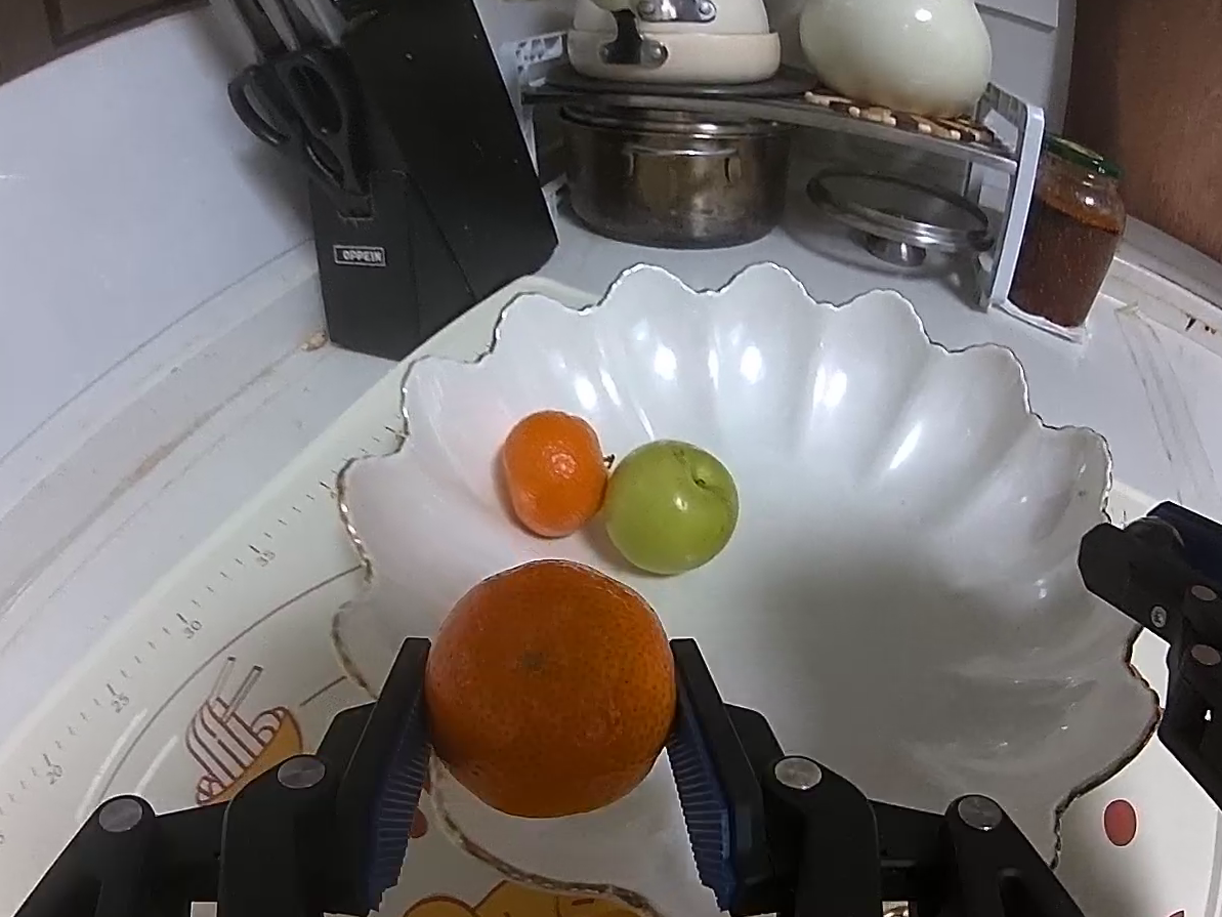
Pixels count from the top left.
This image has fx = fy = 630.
<question>Suppose the black knife block at (455, 216) was accidentally set down in the green fruit at (671, 498)'s spot. To return it, should it go left or right in this view?</question>
<answer>left</answer>
<question>Moving the black knife block at (455, 216) and the green fruit at (671, 498) only sideways so that one eclipses the other as seen from the camera, which gets eclipsed, the green fruit at (671, 498) or the black knife block at (455, 216)?</question>
<answer>the black knife block</answer>
<question>If this photo were rotated 180 degrees, which side of the black knife block at (455, 216) would the green fruit at (671, 498) be on: right or left?</question>
<answer>left</answer>
<question>If they were exactly equal in size, which would fill less of the frame: the black knife block at (455, 216) or the green fruit at (671, 498)?</question>
<answer>the black knife block</answer>
